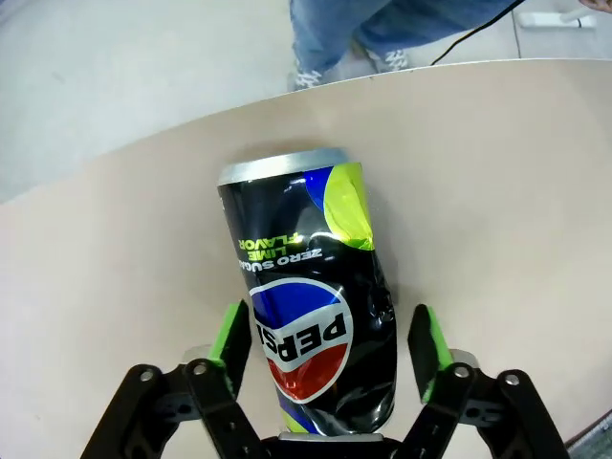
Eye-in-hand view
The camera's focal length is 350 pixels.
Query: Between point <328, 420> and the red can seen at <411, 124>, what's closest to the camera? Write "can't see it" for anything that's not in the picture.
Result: can't see it
Query: Which has the lower depth value, point <306, 23> or point <487, 421>?
Result: Point <487, 421>.
Query: Of the two, point <88, 179> and the dark metal drink can, which one is farther back? Write "can't see it" for anything that's not in the picture.
Result: Point <88, 179>.
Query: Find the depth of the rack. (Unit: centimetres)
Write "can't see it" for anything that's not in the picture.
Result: can't see it
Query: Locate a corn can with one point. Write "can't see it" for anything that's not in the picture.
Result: can't see it
Query: Point to a beige counter. Write "can't see it" for anything that's not in the picture.
Result: <496, 191>
